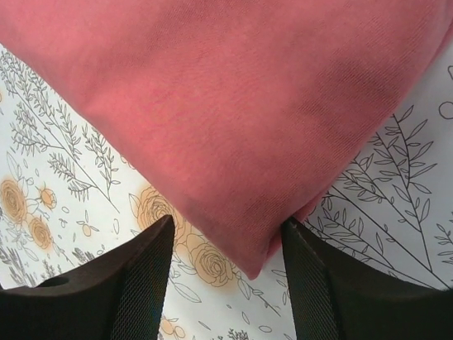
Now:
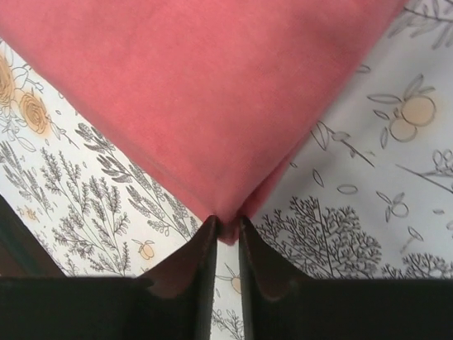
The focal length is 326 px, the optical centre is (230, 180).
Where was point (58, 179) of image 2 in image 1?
hidden
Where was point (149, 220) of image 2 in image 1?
hidden
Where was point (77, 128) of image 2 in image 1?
[73, 251]
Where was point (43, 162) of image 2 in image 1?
[43, 270]
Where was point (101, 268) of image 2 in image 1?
out of view
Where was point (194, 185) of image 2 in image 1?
hidden
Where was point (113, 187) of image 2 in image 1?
hidden
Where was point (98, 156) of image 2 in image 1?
hidden
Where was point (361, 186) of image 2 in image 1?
[274, 328]
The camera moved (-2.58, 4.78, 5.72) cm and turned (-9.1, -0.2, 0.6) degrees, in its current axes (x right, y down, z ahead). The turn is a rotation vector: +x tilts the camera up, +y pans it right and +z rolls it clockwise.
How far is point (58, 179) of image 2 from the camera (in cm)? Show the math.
Match in image 1: hidden, so can't triangulate
Estimated depth ≈ 23.0 cm
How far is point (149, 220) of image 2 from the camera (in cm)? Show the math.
Match in image 1: hidden, so can't triangulate
Estimated depth ≈ 19.5 cm
